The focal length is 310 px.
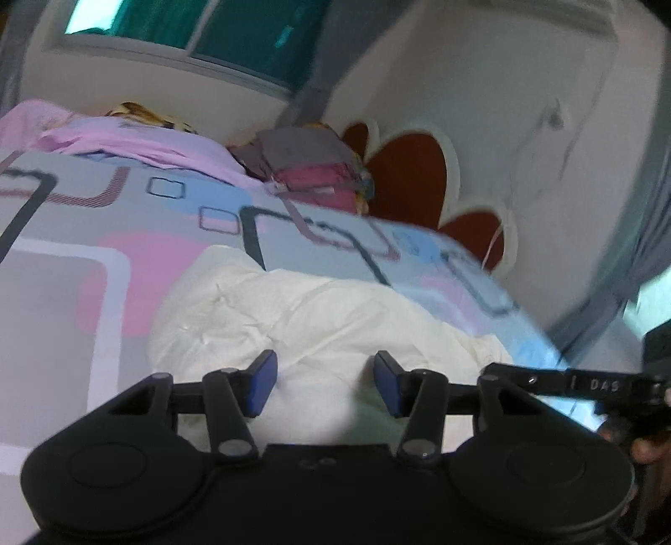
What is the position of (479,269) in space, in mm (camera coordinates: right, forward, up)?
(459, 892, 51)

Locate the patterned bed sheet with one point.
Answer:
[63,235]

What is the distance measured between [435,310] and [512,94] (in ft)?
4.061

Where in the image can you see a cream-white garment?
(302, 310)

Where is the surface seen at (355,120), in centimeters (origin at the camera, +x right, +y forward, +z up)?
(15.5, 180.9, 106.6)

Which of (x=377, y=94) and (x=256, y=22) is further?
(x=377, y=94)

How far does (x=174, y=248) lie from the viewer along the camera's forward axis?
1.091 feet

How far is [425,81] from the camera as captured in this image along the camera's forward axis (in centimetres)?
144.7

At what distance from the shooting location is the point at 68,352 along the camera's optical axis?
16.4cm

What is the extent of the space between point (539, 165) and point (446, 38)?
3.378ft

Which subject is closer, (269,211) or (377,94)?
(269,211)

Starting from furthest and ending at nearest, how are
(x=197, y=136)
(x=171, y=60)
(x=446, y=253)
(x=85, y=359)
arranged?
(x=171, y=60) → (x=446, y=253) → (x=197, y=136) → (x=85, y=359)

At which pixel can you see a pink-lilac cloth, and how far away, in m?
(126,138), 0.513 m

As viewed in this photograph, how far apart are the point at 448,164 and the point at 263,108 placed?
110.5 cm

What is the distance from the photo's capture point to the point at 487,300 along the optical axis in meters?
0.726

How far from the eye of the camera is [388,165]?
1.560 meters

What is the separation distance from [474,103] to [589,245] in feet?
2.832

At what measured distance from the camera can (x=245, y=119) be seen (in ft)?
5.217

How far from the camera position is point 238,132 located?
1.616m

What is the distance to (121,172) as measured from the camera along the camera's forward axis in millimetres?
396
